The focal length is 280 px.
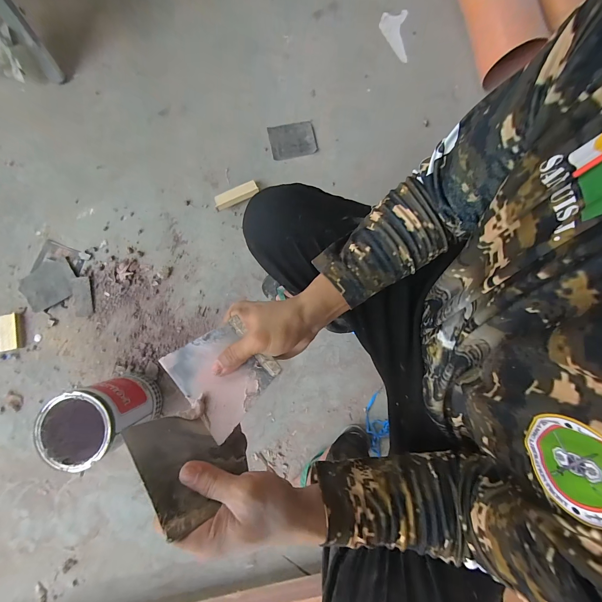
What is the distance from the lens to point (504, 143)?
8.76 inches

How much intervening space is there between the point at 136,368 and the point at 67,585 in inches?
21.67

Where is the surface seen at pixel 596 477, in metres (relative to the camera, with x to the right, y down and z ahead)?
(0.172, 0.103, 0.161)

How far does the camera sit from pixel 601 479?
159mm

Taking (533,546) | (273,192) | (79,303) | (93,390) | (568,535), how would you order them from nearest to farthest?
(568,535)
(533,546)
(273,192)
(93,390)
(79,303)

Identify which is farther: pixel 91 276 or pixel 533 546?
pixel 91 276

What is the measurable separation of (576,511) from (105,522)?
0.965 m

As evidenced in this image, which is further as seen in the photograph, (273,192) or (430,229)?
(273,192)

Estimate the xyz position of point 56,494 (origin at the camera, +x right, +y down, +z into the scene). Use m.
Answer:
(-0.633, 0.501, 0.716)

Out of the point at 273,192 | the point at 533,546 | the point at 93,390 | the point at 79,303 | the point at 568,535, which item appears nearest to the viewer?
the point at 568,535

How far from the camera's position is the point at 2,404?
2.411 ft

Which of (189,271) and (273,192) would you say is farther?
(189,271)

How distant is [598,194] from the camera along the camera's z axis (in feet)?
0.536

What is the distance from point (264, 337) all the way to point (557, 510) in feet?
0.833

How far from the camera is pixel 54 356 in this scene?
30.24 inches

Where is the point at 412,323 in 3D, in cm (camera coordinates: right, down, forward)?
(16.8, 3.4, 41.7)

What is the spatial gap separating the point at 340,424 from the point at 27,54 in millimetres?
1347

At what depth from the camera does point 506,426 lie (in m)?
0.226

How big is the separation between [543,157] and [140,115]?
1.061 metres

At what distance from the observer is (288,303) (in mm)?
318

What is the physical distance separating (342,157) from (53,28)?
1.082 m

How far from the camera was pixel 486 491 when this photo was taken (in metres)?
0.268

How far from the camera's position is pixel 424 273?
1.289 ft
